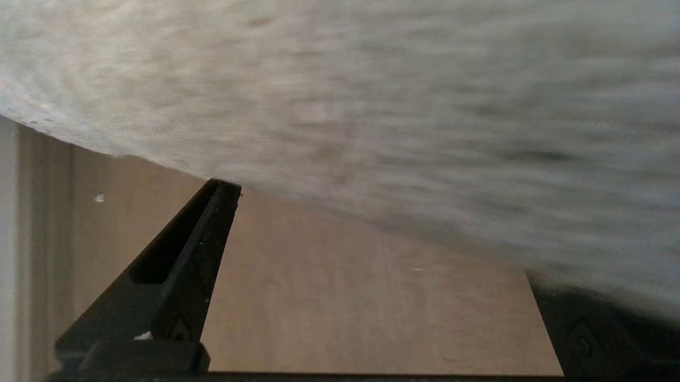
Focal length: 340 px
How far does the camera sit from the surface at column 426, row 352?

20.3cm

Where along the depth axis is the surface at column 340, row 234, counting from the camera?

24.7cm

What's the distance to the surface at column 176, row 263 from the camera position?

7.8cm

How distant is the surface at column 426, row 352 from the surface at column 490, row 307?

4.8cm

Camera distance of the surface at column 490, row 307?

18.5cm

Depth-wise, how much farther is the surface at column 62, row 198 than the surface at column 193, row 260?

48.4cm

